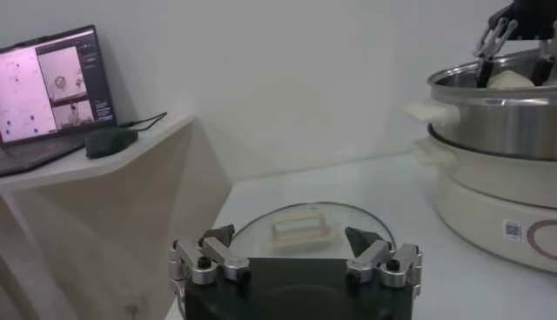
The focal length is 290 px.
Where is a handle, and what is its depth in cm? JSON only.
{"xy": [433, 112], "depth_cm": 35.3}
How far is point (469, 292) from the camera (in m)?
0.335
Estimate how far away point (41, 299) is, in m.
1.014
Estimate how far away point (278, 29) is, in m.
0.653
